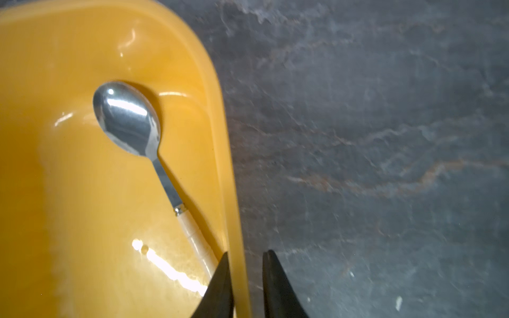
In an image editor, if I drag the spoon near (129, 121) horizontally until it overlaps the gripper, which direction, left or right, do I drag?
right
To get rid of the spoon near (129, 121) with a single half-width crop, which side should I cut away, left or right?
left
